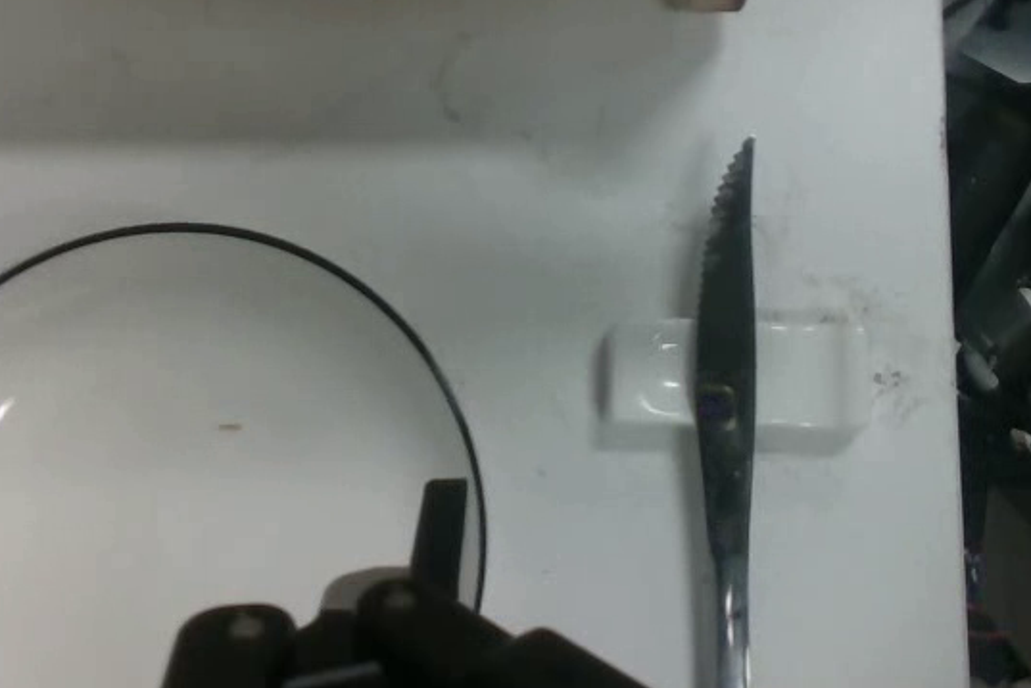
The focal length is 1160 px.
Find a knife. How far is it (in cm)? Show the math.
Location: (722, 421)
Edges: (694, 417), (755, 417)
Size in pixels = 755 − 694 = 61 px
True size ≈ 1.6 cm
Distance from the camera = focal length × true size / size in pixels = 1160 × 1.6 / 61 = 30.4 cm
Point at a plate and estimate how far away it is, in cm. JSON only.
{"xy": [143, 479], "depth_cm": 33.0}
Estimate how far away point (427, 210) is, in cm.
34.5
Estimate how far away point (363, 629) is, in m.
0.125
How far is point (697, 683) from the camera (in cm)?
31.4
